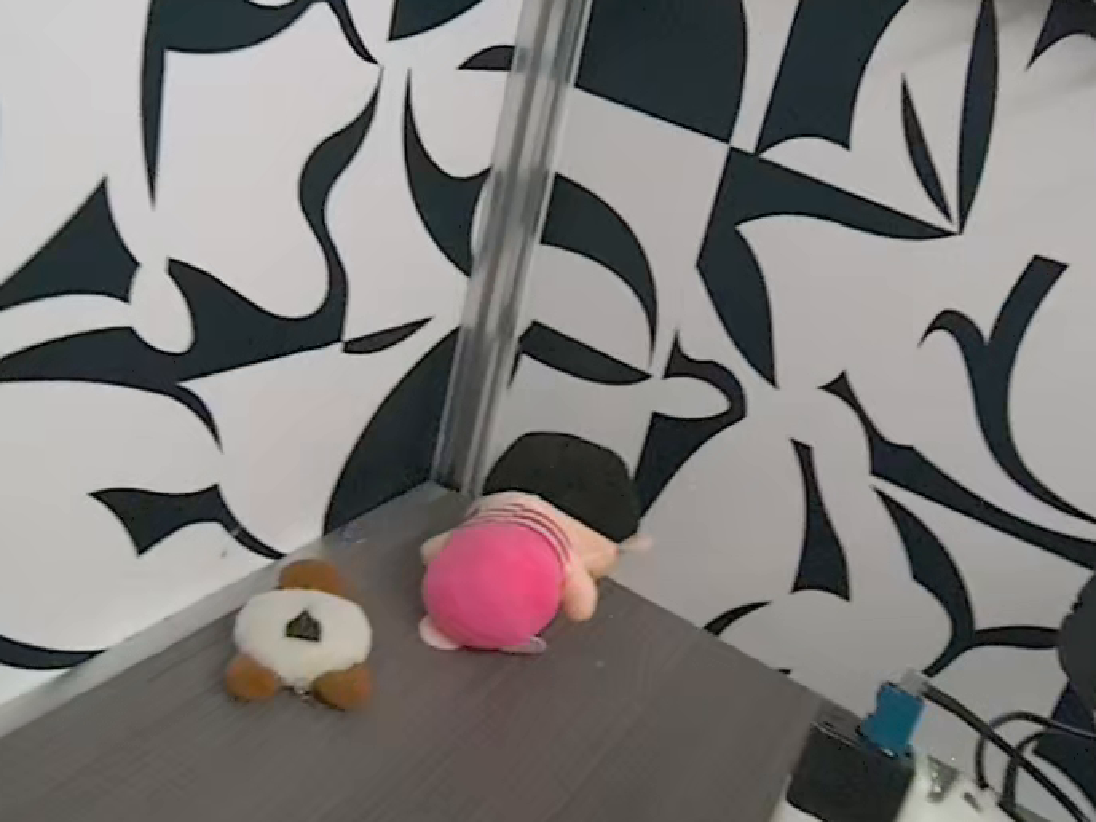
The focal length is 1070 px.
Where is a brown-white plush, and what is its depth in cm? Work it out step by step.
Position in the image: (297, 634)
Edge pixels: (234, 627), (371, 638)
Apparent size = sqrt((371 - 234)**2 + (638 - 627)**2) = 137 px
True size ~ 7.6 cm
Distance from the camera = focal length * true size / apparent size = 1070 * 7.6 / 137 = 59.4 cm
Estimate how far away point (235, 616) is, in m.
0.653
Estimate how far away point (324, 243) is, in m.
0.678
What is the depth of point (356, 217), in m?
0.696
